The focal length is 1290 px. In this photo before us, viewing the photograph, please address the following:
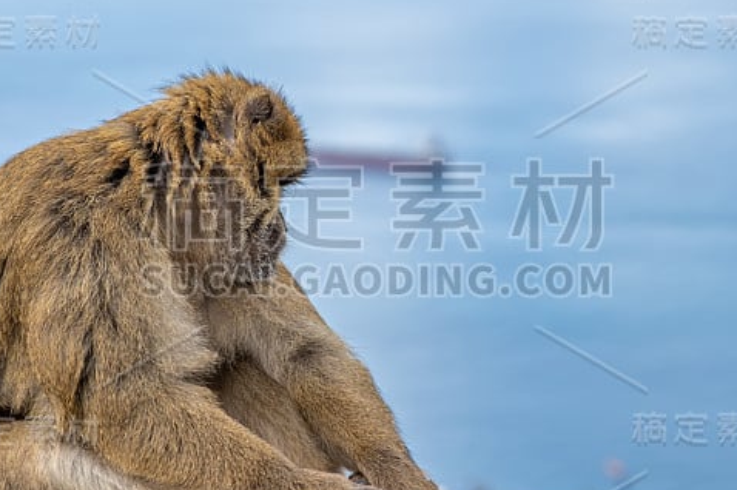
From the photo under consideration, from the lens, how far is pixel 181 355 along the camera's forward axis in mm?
3526

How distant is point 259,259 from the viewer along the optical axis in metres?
3.80

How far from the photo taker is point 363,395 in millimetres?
3903

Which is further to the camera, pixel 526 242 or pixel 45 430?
pixel 526 242

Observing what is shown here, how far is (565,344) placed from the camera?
6.45m

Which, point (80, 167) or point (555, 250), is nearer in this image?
point (80, 167)

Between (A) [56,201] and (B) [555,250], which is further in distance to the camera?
(B) [555,250]

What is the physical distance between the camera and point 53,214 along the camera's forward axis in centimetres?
354

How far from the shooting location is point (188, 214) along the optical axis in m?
3.66

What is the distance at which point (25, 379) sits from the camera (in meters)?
3.58

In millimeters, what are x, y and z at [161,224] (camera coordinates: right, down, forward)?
(-585, -59, 3645)

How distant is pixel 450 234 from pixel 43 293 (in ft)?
7.02

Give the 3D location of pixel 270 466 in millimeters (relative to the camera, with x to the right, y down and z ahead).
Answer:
(-257, 581, 3402)

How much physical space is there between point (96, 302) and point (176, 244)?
1.14 ft

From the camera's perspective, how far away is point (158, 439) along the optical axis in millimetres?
3396

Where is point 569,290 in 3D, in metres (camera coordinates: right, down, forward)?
(0.86, 0.19, 5.53)

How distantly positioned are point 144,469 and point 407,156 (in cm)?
531

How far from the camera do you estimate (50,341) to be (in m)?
3.40

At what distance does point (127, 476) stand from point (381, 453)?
2.42ft

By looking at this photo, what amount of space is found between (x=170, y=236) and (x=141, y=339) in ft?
1.18

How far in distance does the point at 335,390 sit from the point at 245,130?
828 mm
